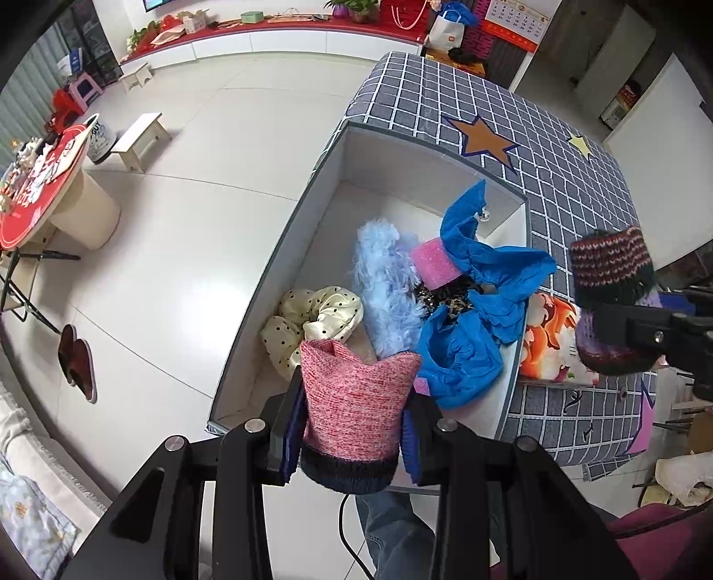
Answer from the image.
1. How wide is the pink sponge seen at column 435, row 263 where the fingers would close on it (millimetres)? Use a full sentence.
The span of the pink sponge seen at column 435, row 263 from edge to edge is 33 mm.
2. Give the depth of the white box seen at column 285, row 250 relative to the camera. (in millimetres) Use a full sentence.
The distance between the camera and the white box seen at column 285, row 250 comes out to 200 mm.
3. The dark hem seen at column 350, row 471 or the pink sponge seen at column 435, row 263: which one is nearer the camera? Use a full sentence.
From the camera's viewpoint, the closer of the dark hem seen at column 350, row 471 and the pink sponge seen at column 435, row 263 is the dark hem.
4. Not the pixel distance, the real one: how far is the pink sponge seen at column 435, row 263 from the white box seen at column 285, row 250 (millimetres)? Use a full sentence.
Measured in 3D, the distance from the pink sponge seen at column 435, row 263 to the white box seen at column 285, row 250 is 129 mm.
